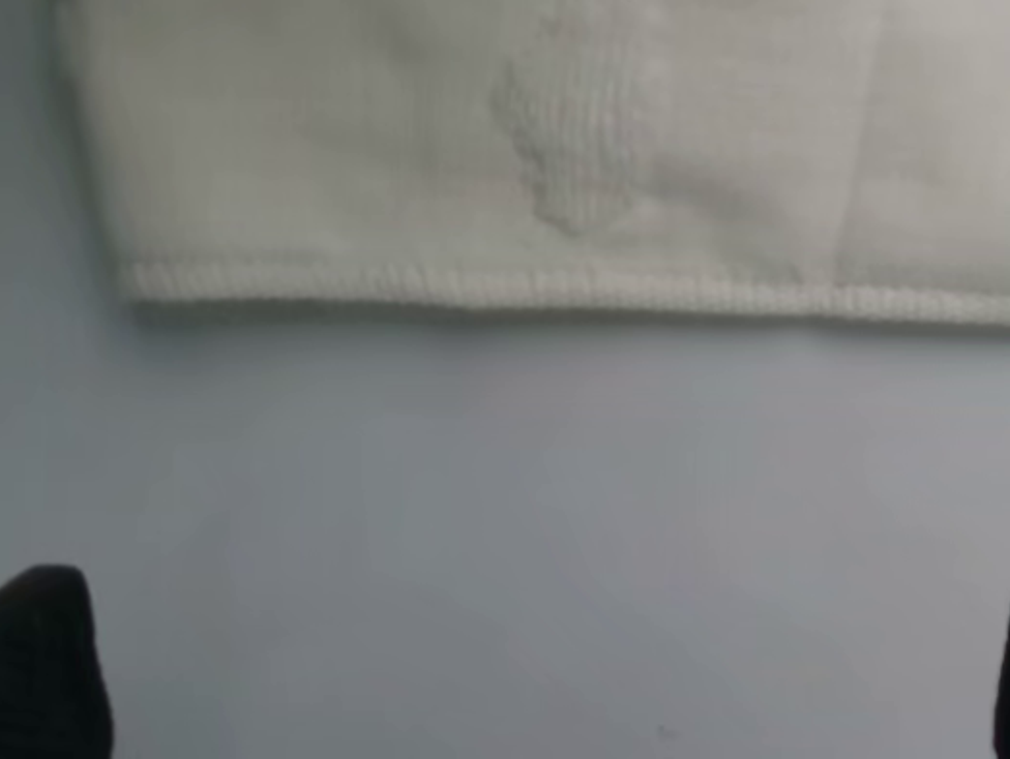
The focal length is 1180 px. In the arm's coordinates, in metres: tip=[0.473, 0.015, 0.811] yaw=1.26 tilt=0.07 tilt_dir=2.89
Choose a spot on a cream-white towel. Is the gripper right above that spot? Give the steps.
Cream-white towel: at (649, 70)
Spot straight below the gripper: (517, 334)
Error right in the image ≈ 0.019 m
Error up in the image ≈ 0.042 m
Image right, in the arm's axes = (cos(yaw), sin(yaw)) = (cos(1.26), sin(1.26)) = (0.306, 0.952)
Image up, in the arm's axes = (-sin(yaw), cos(yaw)) = (-0.952, 0.306)
Move = error right × image right + error up × image up = 0.019 × (0.306, 0.952) + 0.042 × (-0.952, 0.306) = (-0.034, 0.031) m
Goal = tip + move = (0.473, 0.015) + (-0.034, 0.031) = (0.439, 0.046) m
Distance to move = √((-0.034)² + 0.031²) = 0.046 m
Lined up (within 0.02 m)? 0.046 ≥ 0.02, so no
